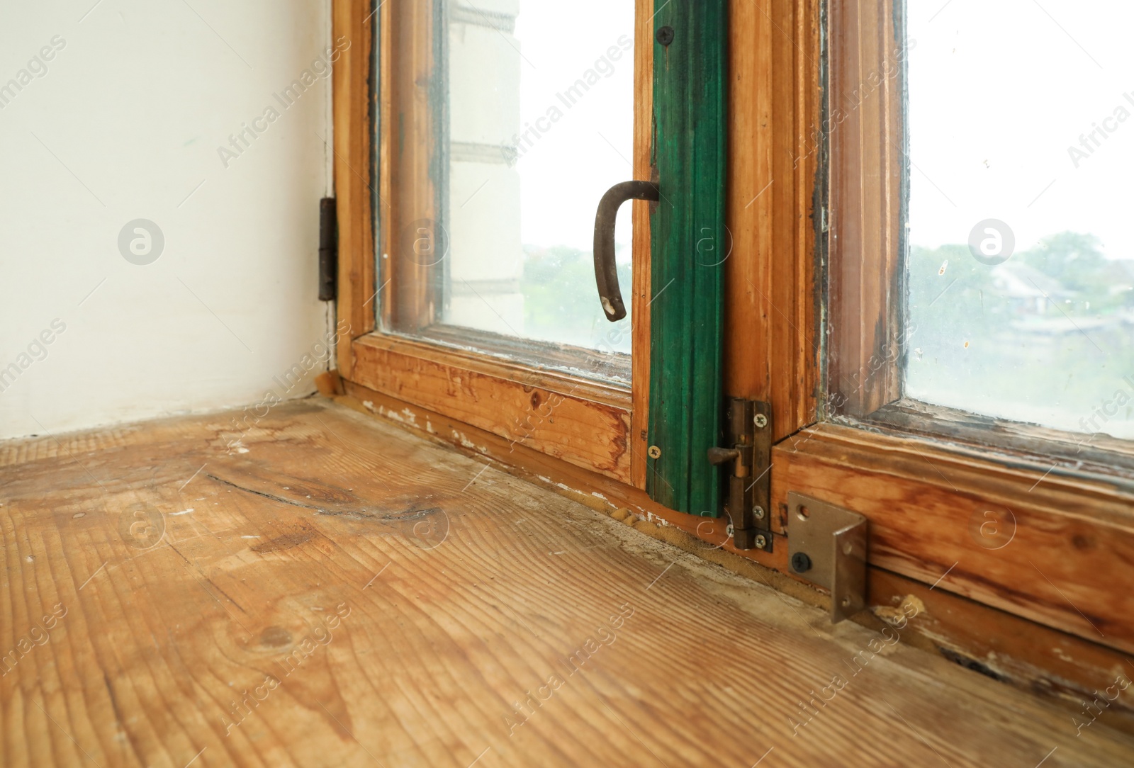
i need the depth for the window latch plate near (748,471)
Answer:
~0.556 m
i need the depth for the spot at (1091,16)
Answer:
~0.450 m
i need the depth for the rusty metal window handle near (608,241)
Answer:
~0.562 m
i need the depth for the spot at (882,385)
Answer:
~0.544 m
